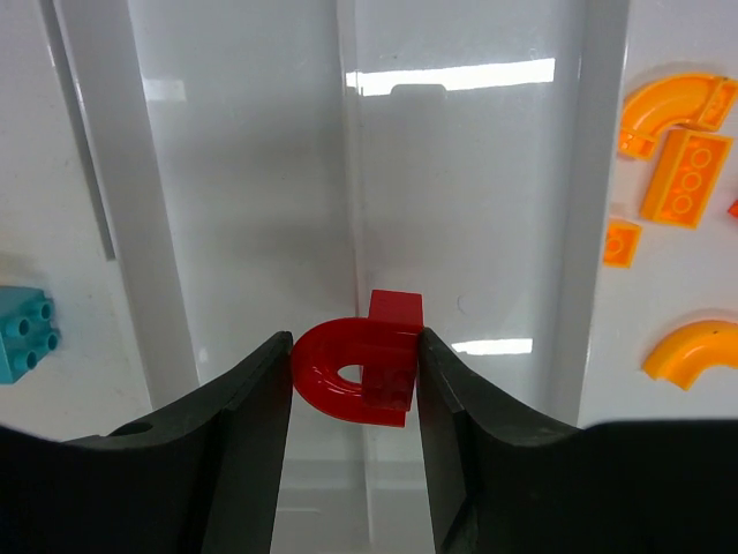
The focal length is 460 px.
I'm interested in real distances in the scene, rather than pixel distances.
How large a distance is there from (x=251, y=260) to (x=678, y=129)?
16.4 cm

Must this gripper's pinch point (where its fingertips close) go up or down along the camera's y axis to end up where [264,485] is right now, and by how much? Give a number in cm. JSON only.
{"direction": "down", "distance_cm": 3.1}

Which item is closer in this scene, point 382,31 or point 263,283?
point 382,31

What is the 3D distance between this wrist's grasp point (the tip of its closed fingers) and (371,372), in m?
0.01

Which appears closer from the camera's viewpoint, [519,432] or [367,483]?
[519,432]

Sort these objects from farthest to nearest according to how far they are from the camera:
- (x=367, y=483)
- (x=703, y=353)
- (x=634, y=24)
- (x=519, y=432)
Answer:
(x=367, y=483) → (x=703, y=353) → (x=634, y=24) → (x=519, y=432)

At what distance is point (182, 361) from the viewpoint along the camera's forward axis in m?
0.20

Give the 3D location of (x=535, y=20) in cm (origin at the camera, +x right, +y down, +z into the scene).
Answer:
(5.5, -8.7, 15.1)

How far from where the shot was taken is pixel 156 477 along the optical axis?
0.187 feet

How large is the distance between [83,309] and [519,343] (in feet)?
0.65

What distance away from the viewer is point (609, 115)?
156mm

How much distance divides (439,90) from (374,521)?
7.26 inches

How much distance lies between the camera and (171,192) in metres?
0.18

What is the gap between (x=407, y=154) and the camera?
16.8 cm

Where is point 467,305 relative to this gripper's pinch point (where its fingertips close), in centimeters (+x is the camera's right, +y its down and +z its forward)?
(4.5, -0.9, 3.8)

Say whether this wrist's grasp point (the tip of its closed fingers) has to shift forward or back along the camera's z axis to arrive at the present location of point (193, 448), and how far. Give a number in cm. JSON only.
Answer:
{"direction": "back", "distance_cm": 8.0}

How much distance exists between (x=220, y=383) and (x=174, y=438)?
0.03m

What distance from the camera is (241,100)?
165 millimetres

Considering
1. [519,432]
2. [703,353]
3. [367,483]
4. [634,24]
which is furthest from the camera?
[367,483]

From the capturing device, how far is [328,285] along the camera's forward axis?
188 mm

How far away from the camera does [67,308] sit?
0.21m

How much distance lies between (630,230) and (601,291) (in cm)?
2.8

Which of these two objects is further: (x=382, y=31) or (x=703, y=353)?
(x=703, y=353)

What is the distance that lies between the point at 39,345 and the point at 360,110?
17.3 cm

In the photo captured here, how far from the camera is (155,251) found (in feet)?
0.57

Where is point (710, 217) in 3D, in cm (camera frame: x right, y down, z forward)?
(12.7, -2.4, 16.9)

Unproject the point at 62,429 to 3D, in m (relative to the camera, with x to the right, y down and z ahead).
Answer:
(-0.162, 0.078, 0.236)
